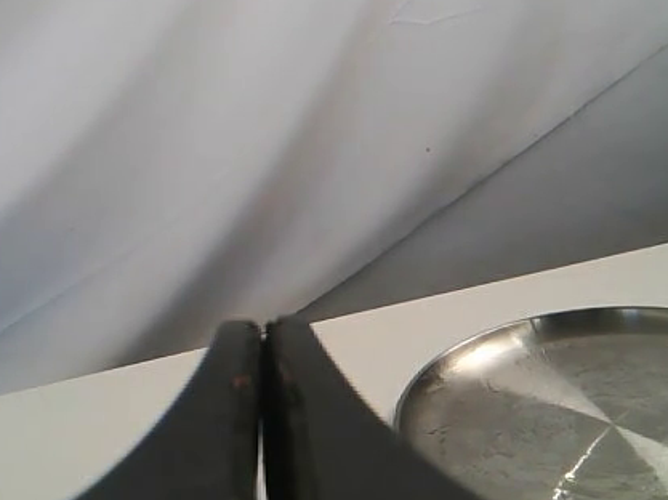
(1) Along the approach vector, what's the offset from the TCP to the plate located at (611, 425)? A rough figure will do. Say it as you would aloud.
Solution: One hundred ninety-three millimetres
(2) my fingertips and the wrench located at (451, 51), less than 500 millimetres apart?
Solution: Can't see any wrench
